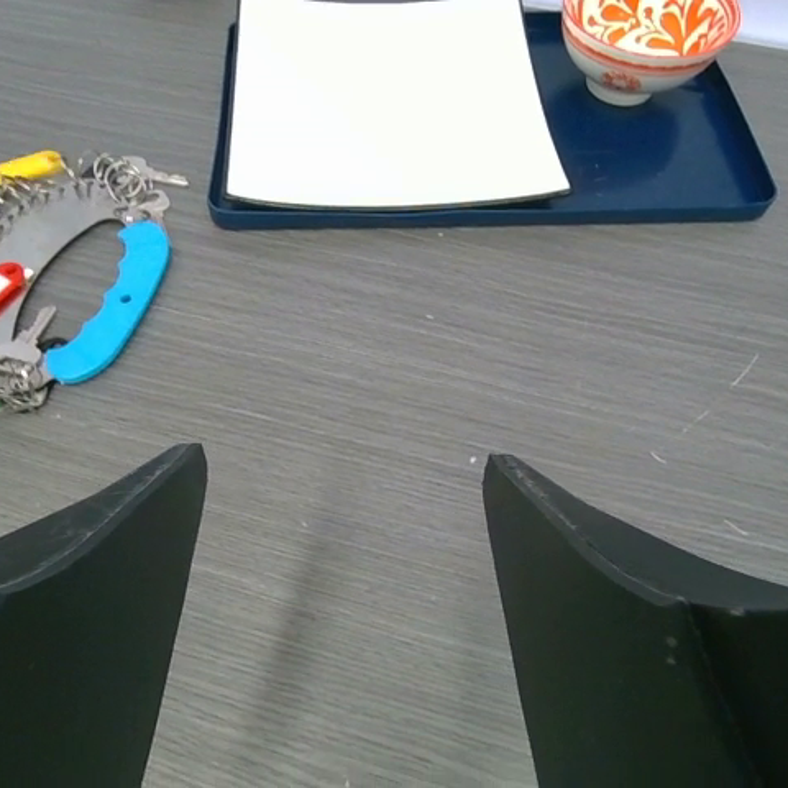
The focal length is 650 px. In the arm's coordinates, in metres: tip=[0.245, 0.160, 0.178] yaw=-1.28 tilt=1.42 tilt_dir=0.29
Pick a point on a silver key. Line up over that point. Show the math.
Silver key: pixel (164, 179)
Where the gripper would land: (358, 620)
Offset right in the image ≈ -0.126 m
Offset up in the image ≈ 0.279 m
Image right, in the arm's axes = (cos(yaw), sin(yaw)) = (cos(-1.28), sin(-1.28)) = (0.287, -0.958)
Image up, in the arm's axes = (-sin(yaw), cos(yaw)) = (0.958, 0.287)
Move = offset right · image right + offset up · image up = -0.126 · (0.287, -0.958) + 0.279 · (0.958, 0.287) = (0.231, 0.201) m
New position = tip + move = (0.245, 0.160) + (0.231, 0.201) = (0.476, 0.361) m
Length of the move = √(0.231² + 0.201²) = 0.306 m
Lined up to begin with (within 0.02 m)? 0.306 ≥ 0.02, so no
